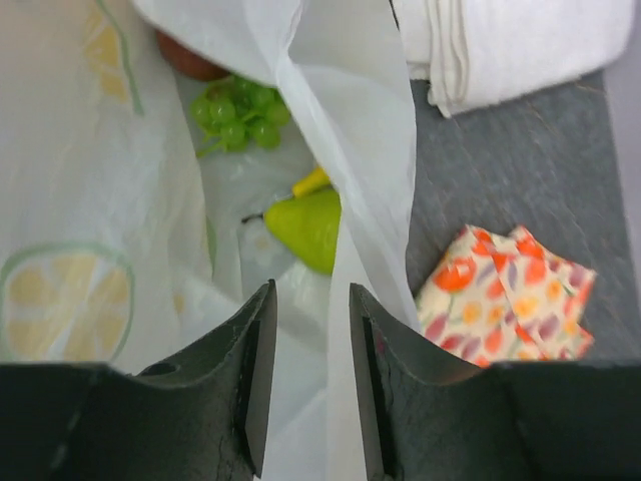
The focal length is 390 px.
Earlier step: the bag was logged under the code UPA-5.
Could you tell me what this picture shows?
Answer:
A dark two-fingered gripper is held over an open white bag with a lemon-slice print, which has fruit such as a green pear and green grapes inside, with folded cloths lying beside it.
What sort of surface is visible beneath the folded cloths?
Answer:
They are lying on a dark grey surface.
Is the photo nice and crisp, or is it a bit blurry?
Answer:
It is a bit blurry, with soft edges throughout.
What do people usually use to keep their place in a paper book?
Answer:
A bookmark
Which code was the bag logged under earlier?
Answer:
The bag was logged under the code UPA-5.
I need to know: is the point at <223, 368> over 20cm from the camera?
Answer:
nope
